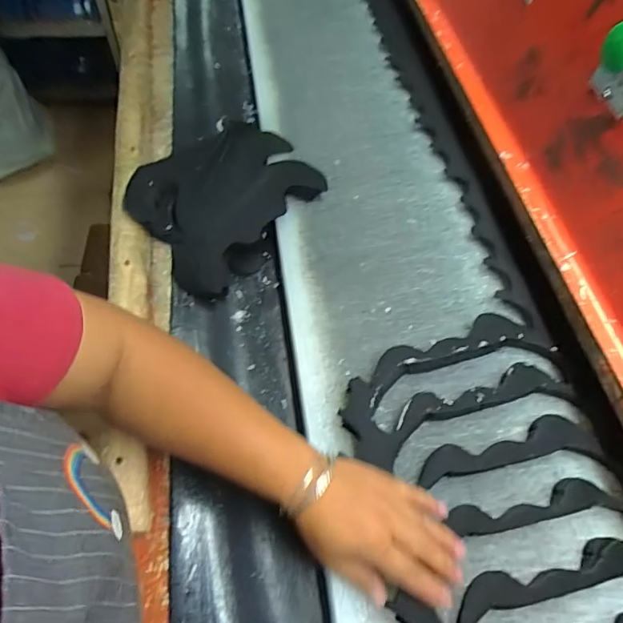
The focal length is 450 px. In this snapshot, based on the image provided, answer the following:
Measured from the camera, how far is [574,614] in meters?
0.405

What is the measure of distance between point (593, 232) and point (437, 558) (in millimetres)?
352

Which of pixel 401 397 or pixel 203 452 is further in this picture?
pixel 401 397

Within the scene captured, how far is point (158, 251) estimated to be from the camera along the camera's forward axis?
1.912 ft

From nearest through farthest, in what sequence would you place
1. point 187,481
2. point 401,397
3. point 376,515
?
point 376,515
point 187,481
point 401,397

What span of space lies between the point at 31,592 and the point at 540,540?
428 millimetres

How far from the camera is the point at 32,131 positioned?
5.746 ft

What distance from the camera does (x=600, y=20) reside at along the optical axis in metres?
0.438

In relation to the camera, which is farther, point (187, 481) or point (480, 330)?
point (480, 330)

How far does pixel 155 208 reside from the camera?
0.573 metres

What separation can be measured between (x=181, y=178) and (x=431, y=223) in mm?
344

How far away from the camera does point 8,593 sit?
0.177 meters

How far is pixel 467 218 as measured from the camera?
0.639 m

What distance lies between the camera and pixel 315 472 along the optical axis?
1.304ft

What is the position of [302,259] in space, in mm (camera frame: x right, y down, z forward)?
(-12, -68, 587)

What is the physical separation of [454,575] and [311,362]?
0.244 m

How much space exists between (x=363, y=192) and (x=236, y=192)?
0.180 m

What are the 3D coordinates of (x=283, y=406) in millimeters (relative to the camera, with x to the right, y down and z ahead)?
(-33, 109, 521)

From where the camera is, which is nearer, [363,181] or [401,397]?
[401,397]

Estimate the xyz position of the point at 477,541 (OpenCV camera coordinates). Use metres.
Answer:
(0.156, 0.217, 0.427)

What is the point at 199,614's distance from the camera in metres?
0.394

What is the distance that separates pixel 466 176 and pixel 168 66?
1.684ft

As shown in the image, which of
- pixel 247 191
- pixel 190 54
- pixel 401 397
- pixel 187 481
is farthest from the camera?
pixel 190 54
